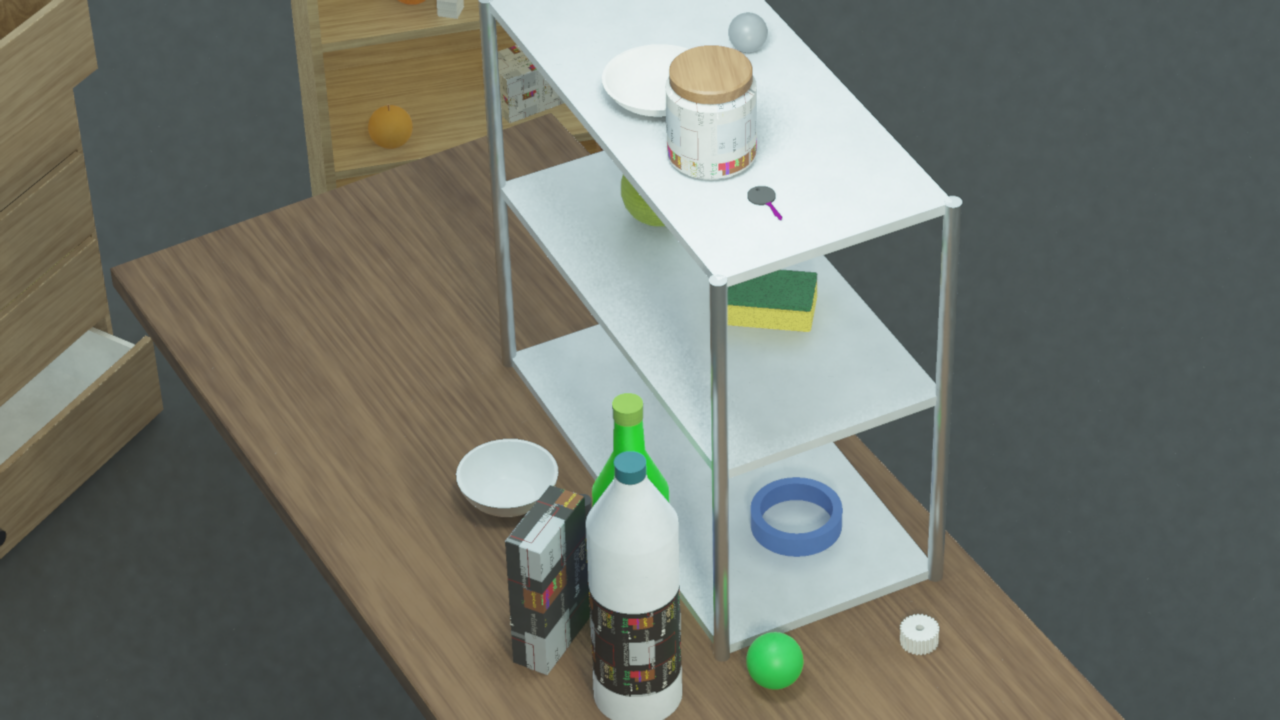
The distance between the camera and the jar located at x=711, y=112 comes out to 10.2 ft.
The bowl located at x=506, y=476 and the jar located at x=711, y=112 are 2.0 ft apart.
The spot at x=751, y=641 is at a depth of 11.0 ft.
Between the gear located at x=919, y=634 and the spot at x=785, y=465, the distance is 1.0 ft.
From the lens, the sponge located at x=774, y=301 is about 11.0 ft away.
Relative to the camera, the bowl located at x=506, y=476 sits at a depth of 11.7 ft.
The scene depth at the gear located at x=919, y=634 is 11.0 ft.
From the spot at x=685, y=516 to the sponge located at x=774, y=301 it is 0.9 ft.
